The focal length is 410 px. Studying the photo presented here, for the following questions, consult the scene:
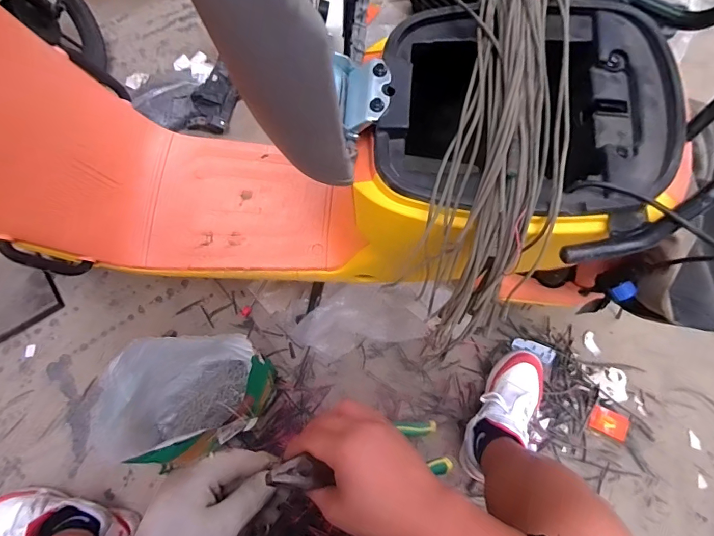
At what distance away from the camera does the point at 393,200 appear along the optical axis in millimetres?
454

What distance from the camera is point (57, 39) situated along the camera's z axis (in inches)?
41.93

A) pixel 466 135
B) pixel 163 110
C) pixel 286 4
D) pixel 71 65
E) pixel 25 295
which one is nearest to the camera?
pixel 286 4

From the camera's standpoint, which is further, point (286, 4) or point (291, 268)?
point (291, 268)

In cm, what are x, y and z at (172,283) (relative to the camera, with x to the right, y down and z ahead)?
(-44.1, 3.7, 97.4)

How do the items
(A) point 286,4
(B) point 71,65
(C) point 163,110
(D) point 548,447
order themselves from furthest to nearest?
(C) point 163,110 > (D) point 548,447 > (B) point 71,65 > (A) point 286,4

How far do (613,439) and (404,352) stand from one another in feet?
1.564

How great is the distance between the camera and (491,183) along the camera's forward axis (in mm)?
385

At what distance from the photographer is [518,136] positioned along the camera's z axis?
0.385 meters

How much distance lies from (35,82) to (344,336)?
70.1 cm

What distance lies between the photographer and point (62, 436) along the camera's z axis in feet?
2.780

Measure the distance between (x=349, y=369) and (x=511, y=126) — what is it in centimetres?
65.9

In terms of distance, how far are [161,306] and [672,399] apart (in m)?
1.174

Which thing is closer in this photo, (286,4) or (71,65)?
(286,4)

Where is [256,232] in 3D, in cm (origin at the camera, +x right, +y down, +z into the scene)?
(-18.5, -6.6, 74.6)

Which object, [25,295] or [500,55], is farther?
[25,295]

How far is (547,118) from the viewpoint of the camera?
39.5 cm

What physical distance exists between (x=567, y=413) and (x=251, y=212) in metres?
0.780

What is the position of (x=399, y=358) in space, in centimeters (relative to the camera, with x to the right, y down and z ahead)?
(9.6, 20.7, 92.6)

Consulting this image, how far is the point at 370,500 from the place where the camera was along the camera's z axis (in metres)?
0.310

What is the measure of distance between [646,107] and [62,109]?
2.655 feet

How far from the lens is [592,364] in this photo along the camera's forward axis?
91.6cm

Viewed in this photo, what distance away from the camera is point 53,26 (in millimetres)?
1051
